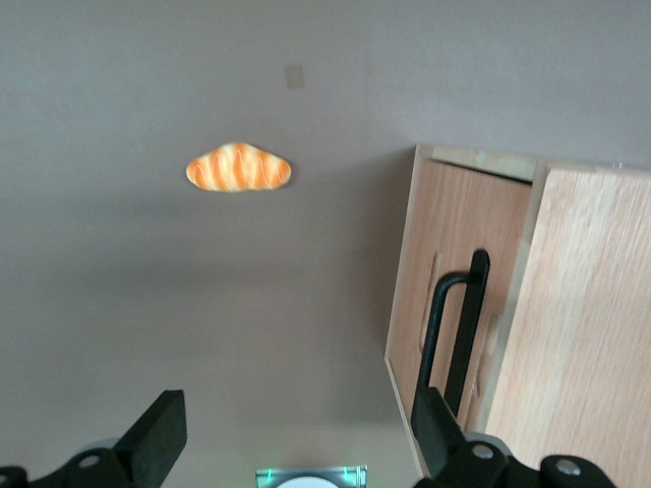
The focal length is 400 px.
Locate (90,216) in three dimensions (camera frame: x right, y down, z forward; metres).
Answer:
(-0.340, -0.048, 0.558)

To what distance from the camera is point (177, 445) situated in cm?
13.8

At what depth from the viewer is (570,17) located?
0.508 meters

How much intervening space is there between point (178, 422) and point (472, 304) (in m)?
0.253

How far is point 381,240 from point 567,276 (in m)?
0.340

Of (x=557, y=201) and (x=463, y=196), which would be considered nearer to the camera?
(x=557, y=201)

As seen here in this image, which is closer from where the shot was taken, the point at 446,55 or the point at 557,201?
the point at 557,201

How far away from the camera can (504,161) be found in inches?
11.53

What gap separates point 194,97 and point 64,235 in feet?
0.906

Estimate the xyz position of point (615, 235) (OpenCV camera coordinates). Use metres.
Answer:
(0.179, -0.009, 0.245)

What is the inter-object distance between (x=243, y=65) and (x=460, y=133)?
0.305m

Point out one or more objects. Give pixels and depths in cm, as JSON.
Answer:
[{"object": "top drawer", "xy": [448, 275], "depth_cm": 32.1}]

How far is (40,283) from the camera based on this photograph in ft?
1.914

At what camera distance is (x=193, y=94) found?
518 mm

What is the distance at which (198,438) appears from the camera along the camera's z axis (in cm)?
66.9

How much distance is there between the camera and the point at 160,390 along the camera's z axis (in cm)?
64.0

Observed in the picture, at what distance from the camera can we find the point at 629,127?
1.800 ft

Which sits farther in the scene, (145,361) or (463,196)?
(145,361)
